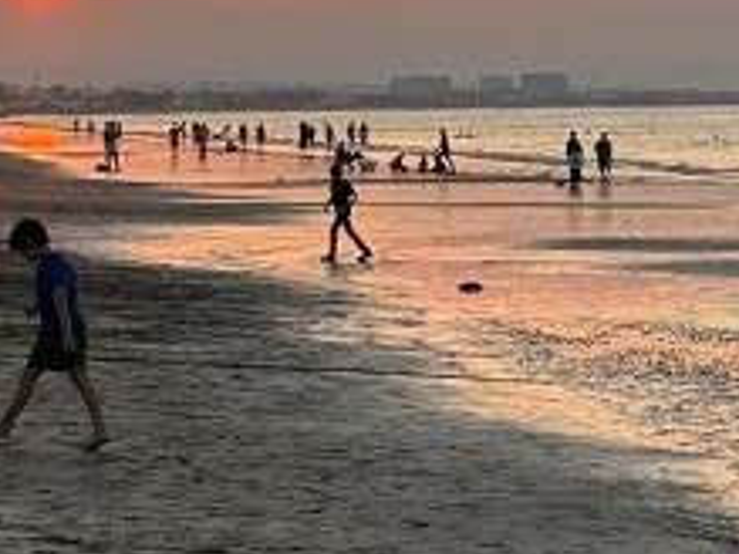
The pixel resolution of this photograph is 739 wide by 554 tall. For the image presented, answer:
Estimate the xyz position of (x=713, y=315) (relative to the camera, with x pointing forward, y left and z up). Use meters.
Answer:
(27.04, -4.25, -0.48)

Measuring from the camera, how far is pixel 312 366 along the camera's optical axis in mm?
20236

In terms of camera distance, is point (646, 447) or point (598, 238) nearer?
point (646, 447)

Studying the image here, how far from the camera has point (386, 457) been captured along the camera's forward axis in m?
14.7

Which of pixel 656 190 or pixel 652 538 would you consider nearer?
pixel 652 538

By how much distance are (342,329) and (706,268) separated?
12.7m

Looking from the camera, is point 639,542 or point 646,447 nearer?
point 639,542

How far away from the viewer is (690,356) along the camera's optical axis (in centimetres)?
2237

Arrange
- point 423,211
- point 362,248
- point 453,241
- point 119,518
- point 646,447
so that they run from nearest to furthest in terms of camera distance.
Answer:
point 119,518, point 646,447, point 362,248, point 453,241, point 423,211

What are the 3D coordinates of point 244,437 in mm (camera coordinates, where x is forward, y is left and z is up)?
(15296, 863, -1111)

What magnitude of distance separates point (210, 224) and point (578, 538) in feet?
120

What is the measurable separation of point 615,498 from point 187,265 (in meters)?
21.6

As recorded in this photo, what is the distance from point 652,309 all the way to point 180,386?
36.4ft

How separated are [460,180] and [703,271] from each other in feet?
145

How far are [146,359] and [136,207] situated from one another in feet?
119

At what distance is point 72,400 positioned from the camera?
16590 mm

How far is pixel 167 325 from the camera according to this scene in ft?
77.9

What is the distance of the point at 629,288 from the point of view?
31.2m

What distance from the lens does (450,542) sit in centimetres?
1181

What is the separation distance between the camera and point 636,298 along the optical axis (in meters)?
29.4

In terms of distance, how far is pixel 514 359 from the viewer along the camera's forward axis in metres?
21.8

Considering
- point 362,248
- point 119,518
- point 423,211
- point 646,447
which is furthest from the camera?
point 423,211

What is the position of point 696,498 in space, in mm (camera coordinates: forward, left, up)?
(13662, -2038, -1375)
